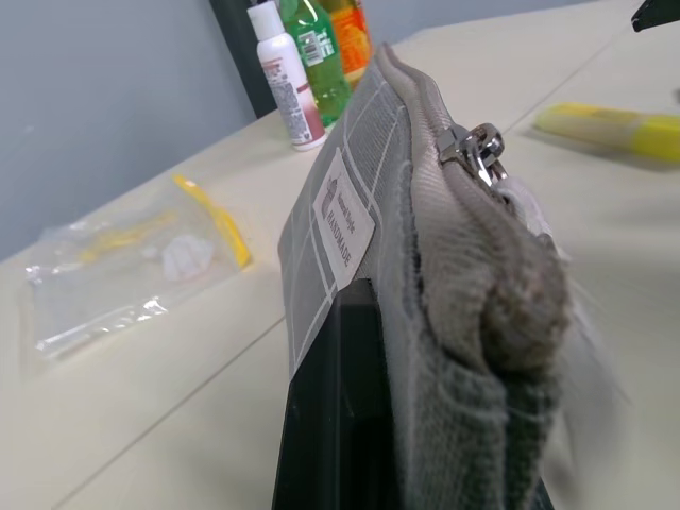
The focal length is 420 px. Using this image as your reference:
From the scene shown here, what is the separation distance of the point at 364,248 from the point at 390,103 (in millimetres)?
49

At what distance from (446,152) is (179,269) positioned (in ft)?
0.836

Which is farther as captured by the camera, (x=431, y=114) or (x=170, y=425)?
(x=170, y=425)

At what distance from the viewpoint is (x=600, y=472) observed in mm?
114

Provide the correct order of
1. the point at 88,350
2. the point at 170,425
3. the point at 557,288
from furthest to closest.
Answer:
the point at 88,350 → the point at 170,425 → the point at 557,288

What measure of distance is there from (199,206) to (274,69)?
15.2 centimetres

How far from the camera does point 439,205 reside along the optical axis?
0.244 feet

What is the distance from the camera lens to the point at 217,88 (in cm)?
85.5

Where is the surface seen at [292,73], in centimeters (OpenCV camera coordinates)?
(-4.5, -17.7, 40.7)

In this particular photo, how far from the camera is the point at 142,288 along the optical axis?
0.295 meters

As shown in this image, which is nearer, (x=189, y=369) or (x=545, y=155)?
(x=189, y=369)

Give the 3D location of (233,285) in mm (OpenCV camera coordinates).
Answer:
(-69, 19, 274)

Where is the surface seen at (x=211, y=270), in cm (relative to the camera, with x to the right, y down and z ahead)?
(-8.8, 1.0, 29.1)

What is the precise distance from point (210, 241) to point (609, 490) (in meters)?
0.276

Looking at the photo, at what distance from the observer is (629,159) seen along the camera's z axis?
0.245m

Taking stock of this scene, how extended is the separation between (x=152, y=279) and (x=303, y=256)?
0.601 ft

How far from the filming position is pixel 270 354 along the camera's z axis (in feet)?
0.690

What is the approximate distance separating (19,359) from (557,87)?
471 millimetres

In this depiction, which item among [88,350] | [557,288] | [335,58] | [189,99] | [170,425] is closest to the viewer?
[557,288]

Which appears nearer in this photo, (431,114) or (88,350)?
(431,114)

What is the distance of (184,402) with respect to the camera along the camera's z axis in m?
0.201

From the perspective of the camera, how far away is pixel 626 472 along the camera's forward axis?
112mm

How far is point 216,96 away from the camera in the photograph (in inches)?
33.72
